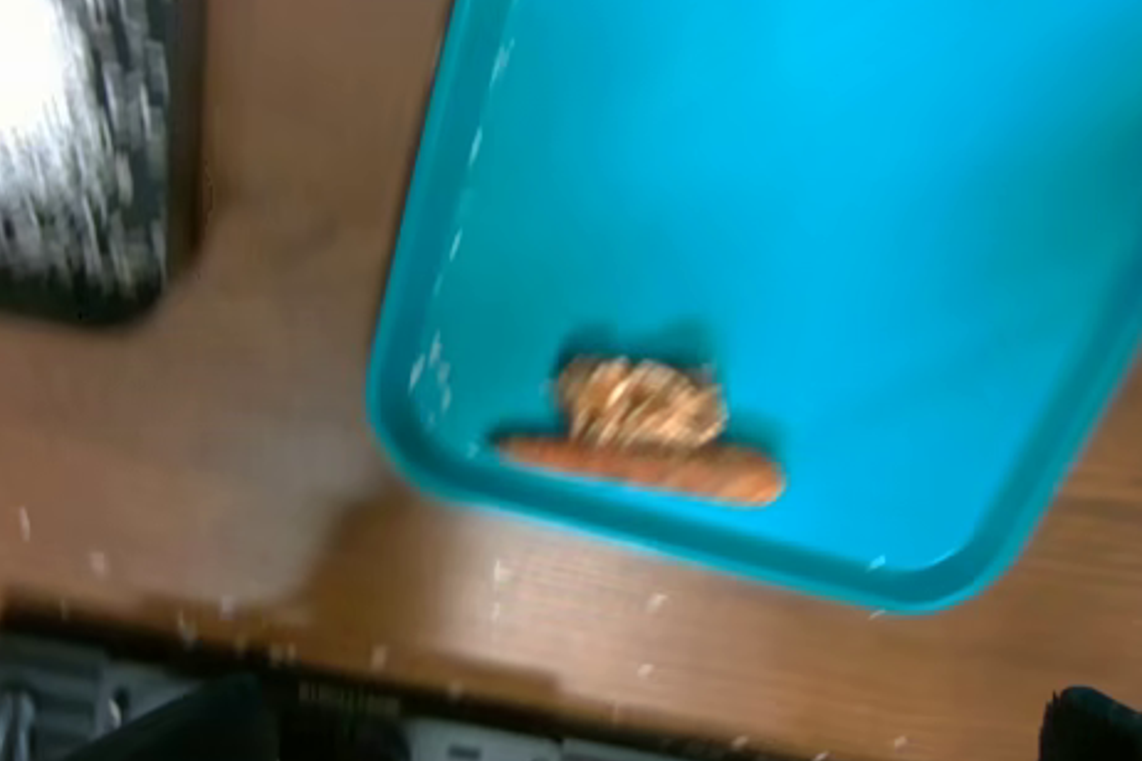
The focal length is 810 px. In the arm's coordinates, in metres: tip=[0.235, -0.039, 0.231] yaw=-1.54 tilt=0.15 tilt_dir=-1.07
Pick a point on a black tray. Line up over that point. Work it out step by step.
Black tray: at (159, 137)
Where the gripper would land: (578, 288)
Offset right in the picture ≈ -0.144 m
Offset up in the picture ≈ 0.056 m
Picture right, in the arm's axes = (cos(yaw), sin(yaw)) = (cos(-1.54), sin(-1.54)) = (0.031, -1.000)
Picture up, in the arm's axes = (-sin(yaw), cos(yaw)) = (1.000, 0.031)
Move = offset right × picture right + offset up × picture up = -0.144 × (0.031, -1.000) + 0.056 × (1.000, 0.031) = (0.052, 0.146) m
Target = tip + move = (0.235, -0.039) + (0.052, 0.146) = (0.287, 0.107) m
Distance to move = √(0.052² + 0.146²) = 0.155 m
Already lined up (within 0.02 m)? 0.155 ≥ 0.02, so no
